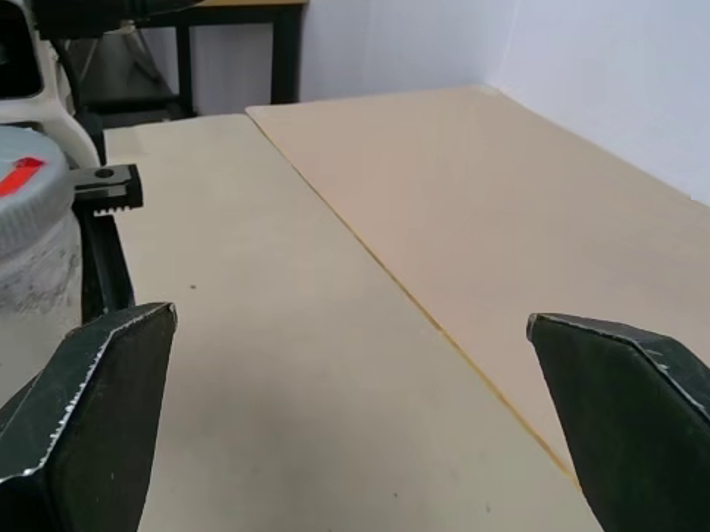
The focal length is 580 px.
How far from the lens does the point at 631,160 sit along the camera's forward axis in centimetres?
71.3

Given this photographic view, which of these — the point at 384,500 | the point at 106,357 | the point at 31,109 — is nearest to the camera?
the point at 106,357

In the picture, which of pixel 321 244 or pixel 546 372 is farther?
pixel 321 244

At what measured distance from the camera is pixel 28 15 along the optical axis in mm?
130

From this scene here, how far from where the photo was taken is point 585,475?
0.291 feet

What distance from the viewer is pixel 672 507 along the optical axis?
0.231 feet

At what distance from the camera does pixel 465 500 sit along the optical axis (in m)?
0.301

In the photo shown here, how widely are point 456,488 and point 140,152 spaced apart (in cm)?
45.3

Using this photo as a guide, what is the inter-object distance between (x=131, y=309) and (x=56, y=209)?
3.6 cm

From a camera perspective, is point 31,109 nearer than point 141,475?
No

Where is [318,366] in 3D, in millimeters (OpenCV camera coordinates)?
(-23, 64, 367)

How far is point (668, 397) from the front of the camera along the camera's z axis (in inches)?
2.78

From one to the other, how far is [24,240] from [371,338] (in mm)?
308

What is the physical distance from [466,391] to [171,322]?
0.970 feet

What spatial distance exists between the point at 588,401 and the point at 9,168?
0.110 metres

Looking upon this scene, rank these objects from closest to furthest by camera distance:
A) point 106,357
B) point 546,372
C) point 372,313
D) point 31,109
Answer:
point 106,357
point 546,372
point 31,109
point 372,313

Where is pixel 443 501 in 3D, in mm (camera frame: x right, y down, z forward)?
(45, 121, 298)

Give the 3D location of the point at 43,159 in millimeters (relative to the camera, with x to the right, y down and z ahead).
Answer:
(-63, -22, 113)

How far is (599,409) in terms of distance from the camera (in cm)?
8.4

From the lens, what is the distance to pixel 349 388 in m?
0.355

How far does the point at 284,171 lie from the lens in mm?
587

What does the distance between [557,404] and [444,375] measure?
0.936 ft

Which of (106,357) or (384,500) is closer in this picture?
(106,357)
